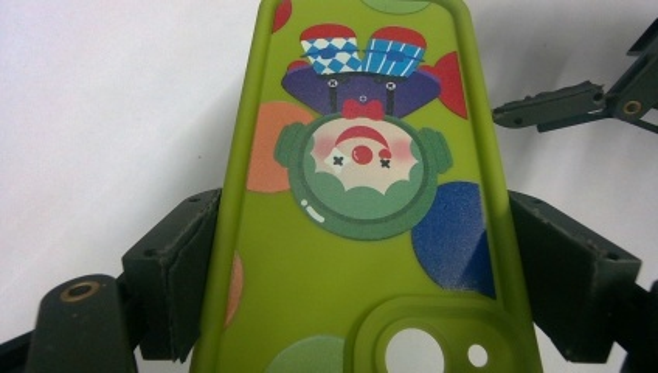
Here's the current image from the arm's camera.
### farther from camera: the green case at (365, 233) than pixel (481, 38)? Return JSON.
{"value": false}

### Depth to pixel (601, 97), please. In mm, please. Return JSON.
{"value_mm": 126}

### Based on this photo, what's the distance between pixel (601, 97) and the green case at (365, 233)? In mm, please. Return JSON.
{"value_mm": 116}

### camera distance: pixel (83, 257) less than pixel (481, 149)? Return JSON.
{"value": false}

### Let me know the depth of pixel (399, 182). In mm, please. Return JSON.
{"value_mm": 82}

